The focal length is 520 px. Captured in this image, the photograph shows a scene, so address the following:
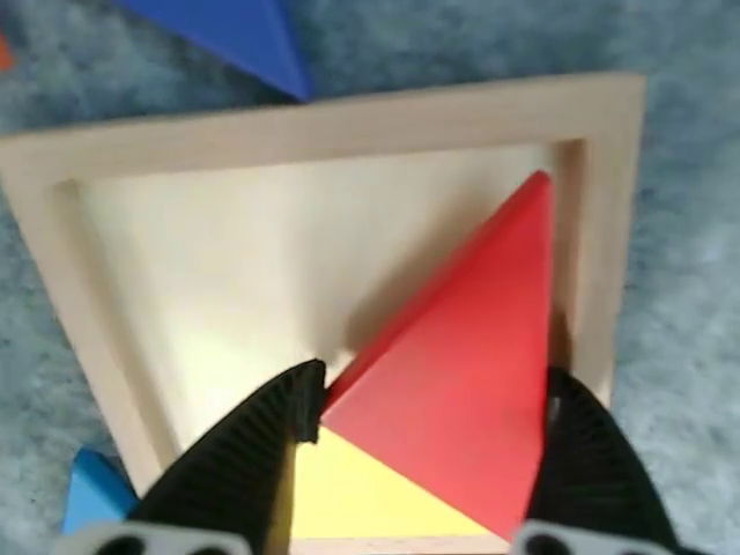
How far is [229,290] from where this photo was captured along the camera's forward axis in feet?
0.39

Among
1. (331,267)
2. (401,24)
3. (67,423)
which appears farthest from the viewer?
(67,423)

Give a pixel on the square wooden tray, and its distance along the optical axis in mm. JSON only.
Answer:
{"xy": [311, 121], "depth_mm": 95}

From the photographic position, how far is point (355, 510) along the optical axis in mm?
138

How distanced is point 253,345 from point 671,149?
0.10m

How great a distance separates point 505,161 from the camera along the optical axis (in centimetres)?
10.3

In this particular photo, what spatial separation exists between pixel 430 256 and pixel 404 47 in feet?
0.14

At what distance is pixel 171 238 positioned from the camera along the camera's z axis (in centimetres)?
11.3

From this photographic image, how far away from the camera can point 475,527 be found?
0.458ft

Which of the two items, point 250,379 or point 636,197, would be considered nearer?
point 636,197

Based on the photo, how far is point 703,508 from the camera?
145 mm

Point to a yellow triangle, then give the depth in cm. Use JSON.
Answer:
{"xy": [359, 491], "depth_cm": 13.5}

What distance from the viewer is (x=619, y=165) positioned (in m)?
0.10

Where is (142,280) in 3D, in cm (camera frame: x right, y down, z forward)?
(-5.4, 0.1, 11.8)

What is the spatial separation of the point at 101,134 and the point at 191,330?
47 mm

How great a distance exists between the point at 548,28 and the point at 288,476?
0.09 m

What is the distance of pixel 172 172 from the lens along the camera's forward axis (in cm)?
10.6

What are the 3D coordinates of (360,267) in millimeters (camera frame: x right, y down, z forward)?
(-5, -2, 114)

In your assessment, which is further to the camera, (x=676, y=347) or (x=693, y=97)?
(x=676, y=347)

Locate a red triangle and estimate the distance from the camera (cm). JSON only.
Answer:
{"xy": [464, 347], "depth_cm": 10.1}
